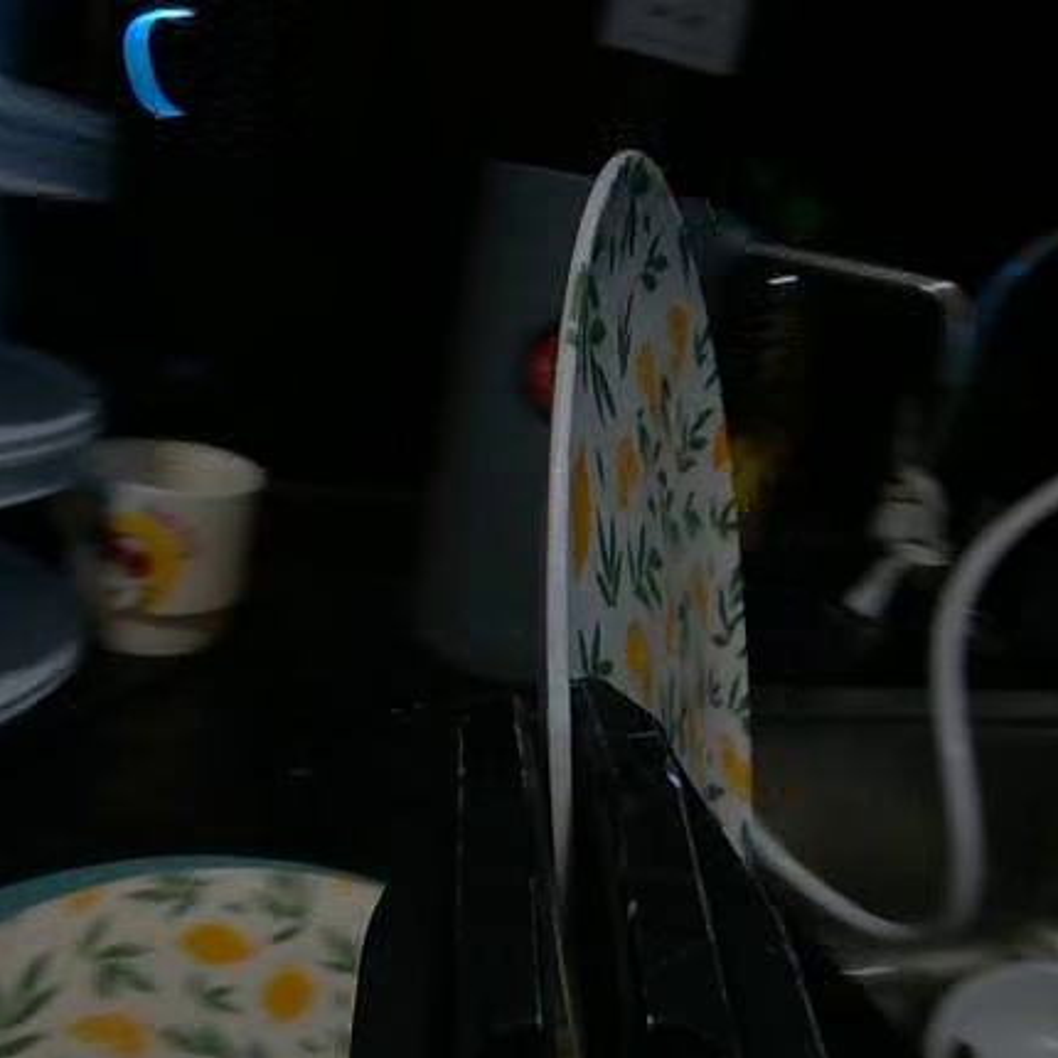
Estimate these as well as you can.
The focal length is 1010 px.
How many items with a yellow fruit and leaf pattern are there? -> Two
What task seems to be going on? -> Handling a patterned plate
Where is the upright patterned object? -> It is between the black gripper's jaws.
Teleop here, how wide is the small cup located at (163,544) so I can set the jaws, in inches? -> Around 2.5 inches across.
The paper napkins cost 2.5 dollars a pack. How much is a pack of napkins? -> A pack of napkins costs 2.5 dollars.
